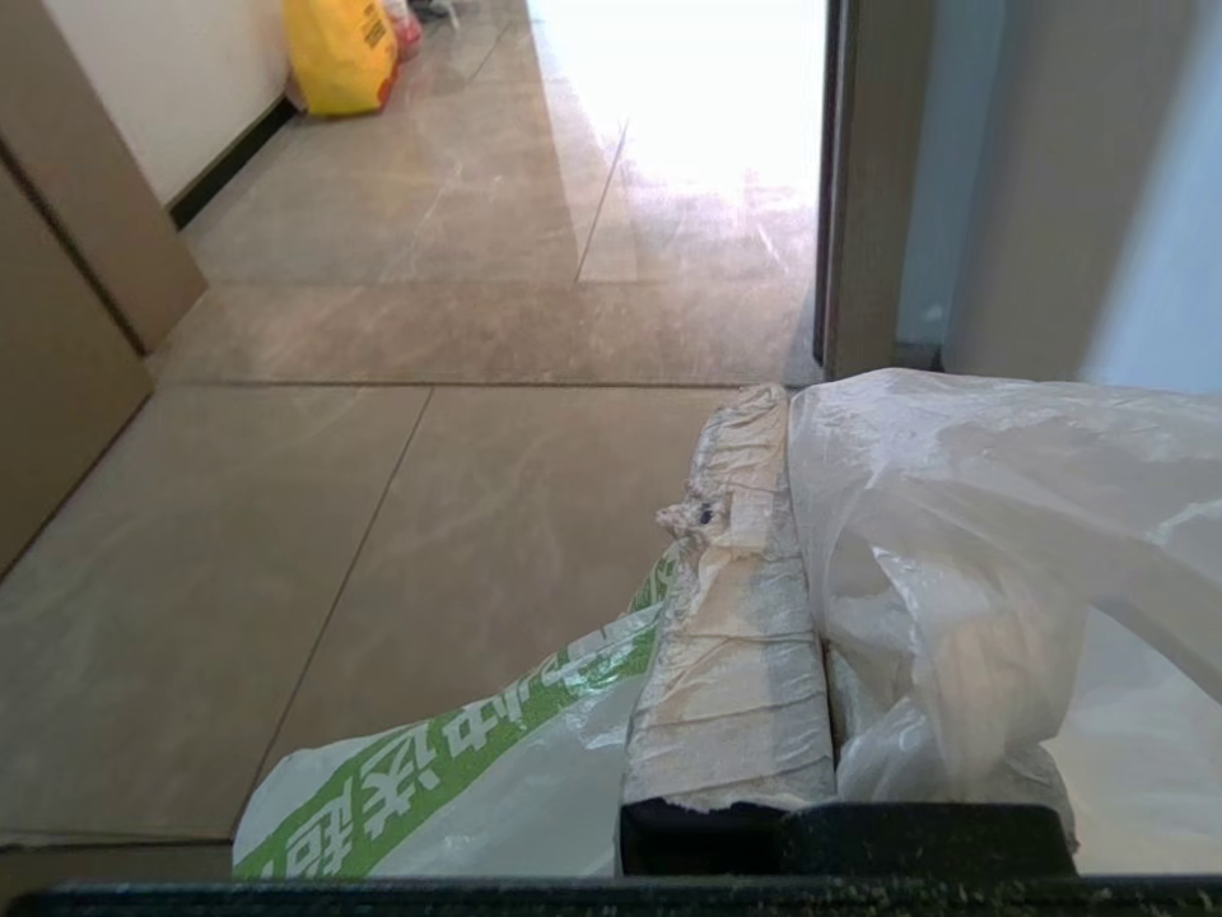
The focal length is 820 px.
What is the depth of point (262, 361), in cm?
120.3
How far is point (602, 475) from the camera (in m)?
1.018
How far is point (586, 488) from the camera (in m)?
1.005
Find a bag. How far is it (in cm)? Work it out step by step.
Location: (343, 42)
Edges: (290, 57), (397, 57)
Apparent size = 397 - 290 = 107 px
Physical size ≈ 22.1 cm
Depth = focal length · physical size / apparent size = 820 · 22.1 / 107 = 169.4 cm
